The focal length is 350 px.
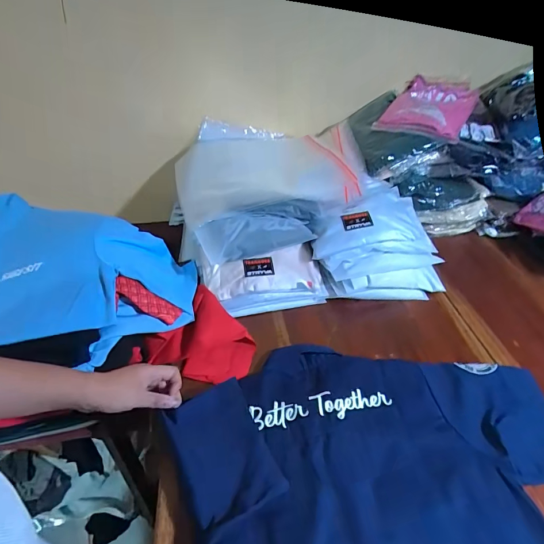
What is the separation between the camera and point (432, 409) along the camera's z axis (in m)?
0.56

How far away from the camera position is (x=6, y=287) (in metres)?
0.55

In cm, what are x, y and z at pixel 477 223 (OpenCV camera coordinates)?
(54.8, -13.0, 94.8)

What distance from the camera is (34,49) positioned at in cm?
58.3

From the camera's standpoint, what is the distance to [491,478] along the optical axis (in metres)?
0.47

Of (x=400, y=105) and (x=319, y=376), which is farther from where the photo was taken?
(x=400, y=105)

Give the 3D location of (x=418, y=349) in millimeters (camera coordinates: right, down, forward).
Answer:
(282, 148, 680)

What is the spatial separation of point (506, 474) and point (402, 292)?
0.36 meters

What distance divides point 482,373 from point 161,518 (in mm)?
534

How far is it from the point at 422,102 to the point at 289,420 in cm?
85.6

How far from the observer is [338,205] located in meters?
0.77

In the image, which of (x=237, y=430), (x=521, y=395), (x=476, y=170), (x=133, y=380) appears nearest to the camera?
(x=133, y=380)

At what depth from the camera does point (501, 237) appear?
946 millimetres

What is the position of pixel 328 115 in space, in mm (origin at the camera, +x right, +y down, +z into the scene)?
(190, -523, 1188)

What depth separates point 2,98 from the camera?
2.582 ft

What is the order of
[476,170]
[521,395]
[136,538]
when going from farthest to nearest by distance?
[136,538] → [476,170] → [521,395]

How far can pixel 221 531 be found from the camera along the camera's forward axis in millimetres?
400

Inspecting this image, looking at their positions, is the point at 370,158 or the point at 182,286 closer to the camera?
the point at 182,286

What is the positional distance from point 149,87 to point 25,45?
9.57 inches

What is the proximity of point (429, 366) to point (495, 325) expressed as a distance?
0.20 metres

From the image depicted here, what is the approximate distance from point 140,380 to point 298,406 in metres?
0.24

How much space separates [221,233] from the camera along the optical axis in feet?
2.38
